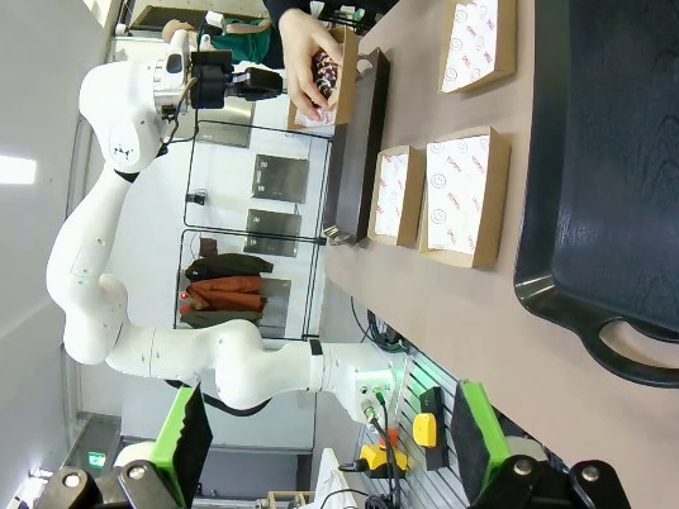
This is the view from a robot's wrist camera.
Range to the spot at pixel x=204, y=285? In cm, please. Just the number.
400.2
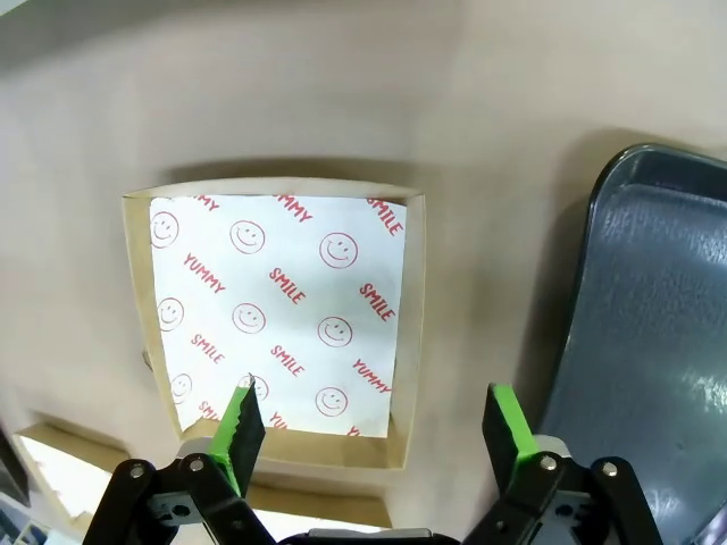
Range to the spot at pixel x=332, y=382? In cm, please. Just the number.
22.0
